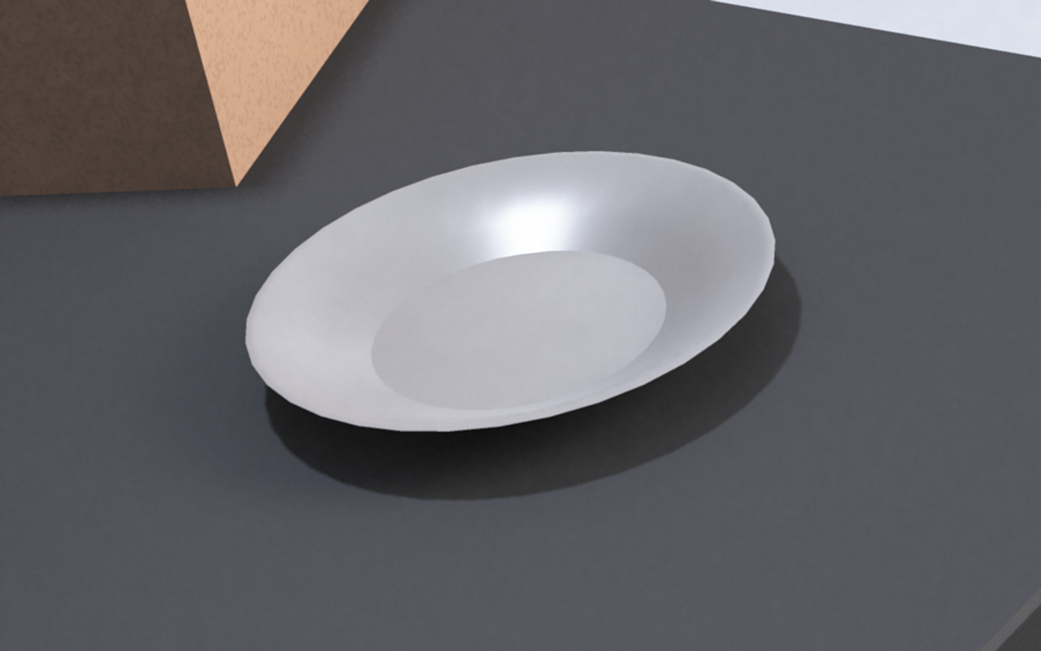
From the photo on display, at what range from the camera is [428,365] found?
0.837 metres

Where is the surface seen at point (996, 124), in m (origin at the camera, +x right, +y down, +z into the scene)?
(0.163, -0.069, 0.912)

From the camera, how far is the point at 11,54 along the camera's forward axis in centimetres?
97.6

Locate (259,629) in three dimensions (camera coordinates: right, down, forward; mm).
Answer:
(-73, 84, 739)

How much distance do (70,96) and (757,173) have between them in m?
0.258

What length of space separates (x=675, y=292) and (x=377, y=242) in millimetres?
109

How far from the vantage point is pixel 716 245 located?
848 mm

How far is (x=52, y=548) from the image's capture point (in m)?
0.794

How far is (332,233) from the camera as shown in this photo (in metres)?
0.890

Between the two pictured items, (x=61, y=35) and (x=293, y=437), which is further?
(x=61, y=35)

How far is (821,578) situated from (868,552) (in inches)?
0.63

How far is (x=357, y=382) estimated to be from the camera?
32.59 inches

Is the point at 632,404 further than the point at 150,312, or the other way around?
the point at 150,312

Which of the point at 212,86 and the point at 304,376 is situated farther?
the point at 212,86

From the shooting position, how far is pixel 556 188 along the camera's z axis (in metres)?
0.899

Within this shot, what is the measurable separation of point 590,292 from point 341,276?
0.084 m

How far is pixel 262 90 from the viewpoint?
3.297 feet

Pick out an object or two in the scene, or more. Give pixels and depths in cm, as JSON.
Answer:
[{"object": "plate", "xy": [510, 291], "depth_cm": 86.7}]
